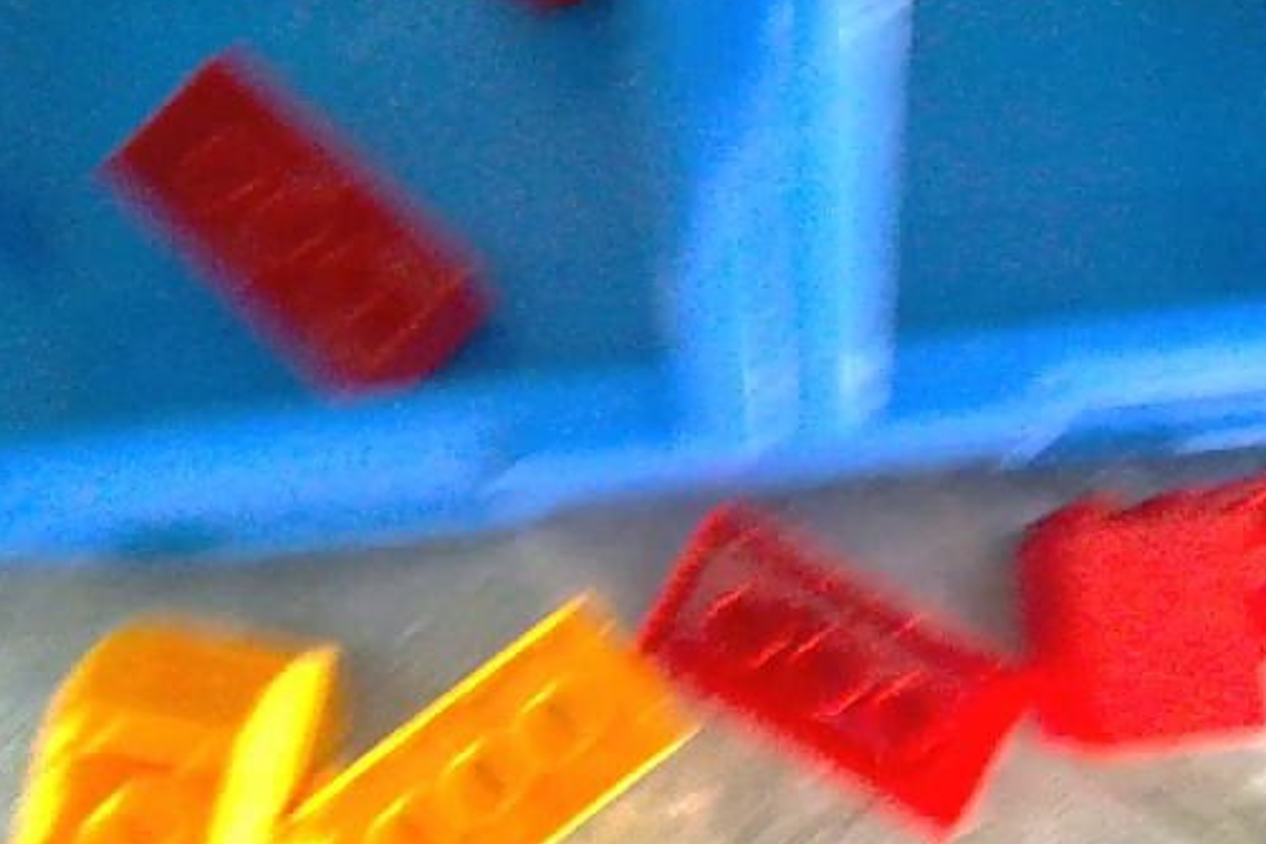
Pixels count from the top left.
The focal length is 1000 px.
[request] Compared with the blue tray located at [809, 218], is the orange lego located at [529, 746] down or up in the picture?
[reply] down
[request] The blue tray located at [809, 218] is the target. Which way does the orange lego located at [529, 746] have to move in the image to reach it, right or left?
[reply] right
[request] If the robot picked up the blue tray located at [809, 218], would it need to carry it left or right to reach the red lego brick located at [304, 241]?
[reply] left
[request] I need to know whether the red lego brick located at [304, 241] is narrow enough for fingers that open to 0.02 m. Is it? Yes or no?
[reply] no
